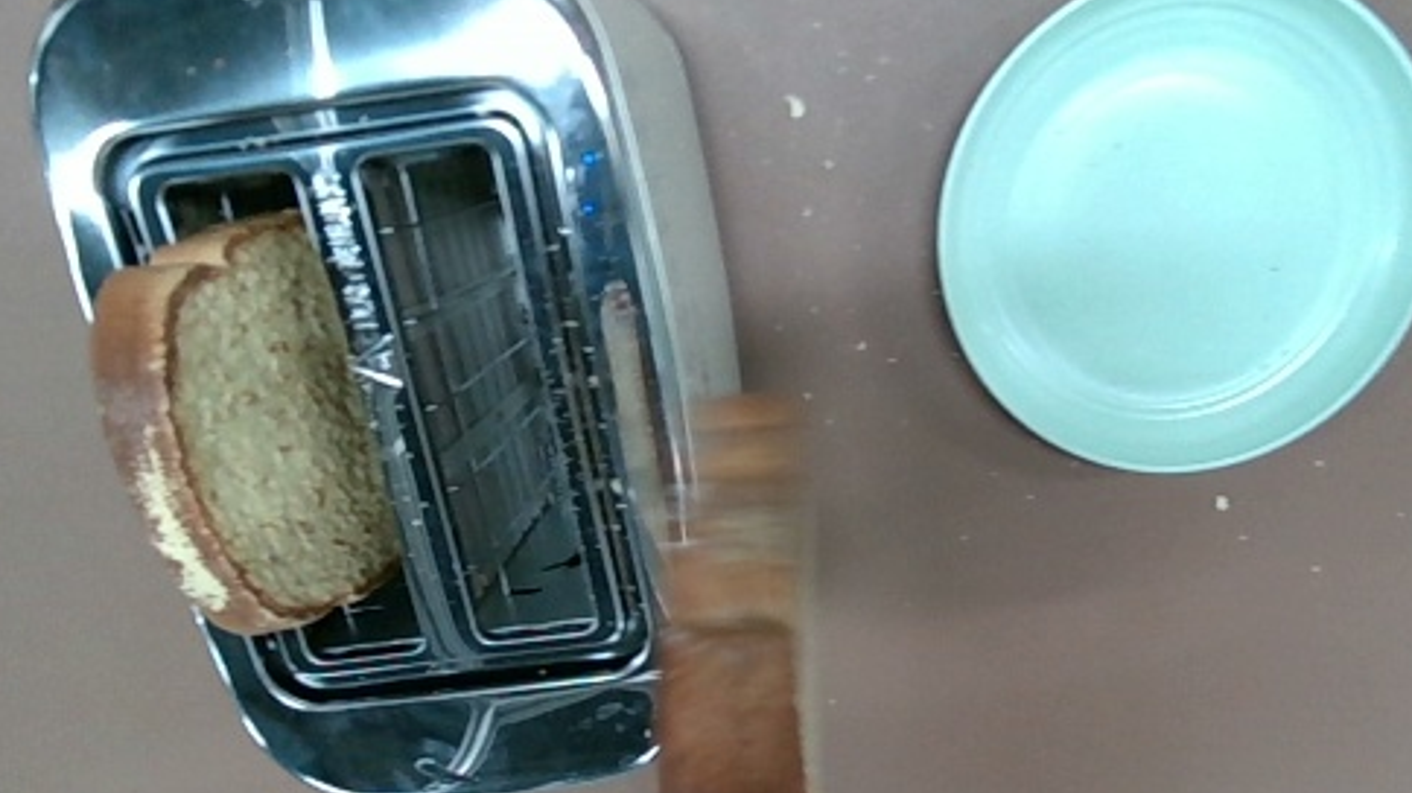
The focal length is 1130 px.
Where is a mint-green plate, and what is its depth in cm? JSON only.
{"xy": [1200, 179], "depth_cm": 45.5}
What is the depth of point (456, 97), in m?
0.279
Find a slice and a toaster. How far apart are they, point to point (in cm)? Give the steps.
Slice: at (234, 412), depth ≈ 28.1 cm
Toaster: at (474, 120), depth ≈ 28.1 cm
Offset across the image ≈ 9.4 cm
Depth offset = 28.1 − 28.1 = 0.0 cm
Total distance = √(offset across the image² + depth offset²) = √(9.4² + 0.0²) = 9.4 cm
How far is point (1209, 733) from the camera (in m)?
0.552
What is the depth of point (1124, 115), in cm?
44.5
